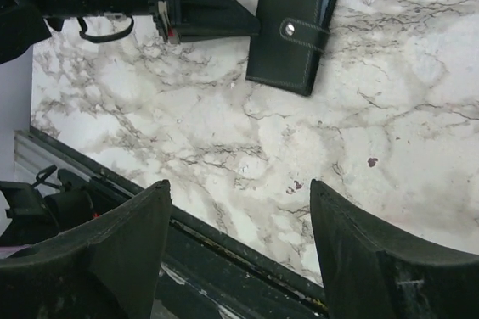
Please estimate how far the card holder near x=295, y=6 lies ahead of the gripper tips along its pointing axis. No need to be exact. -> 8 inches.
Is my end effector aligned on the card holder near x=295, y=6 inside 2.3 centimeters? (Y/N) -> N.
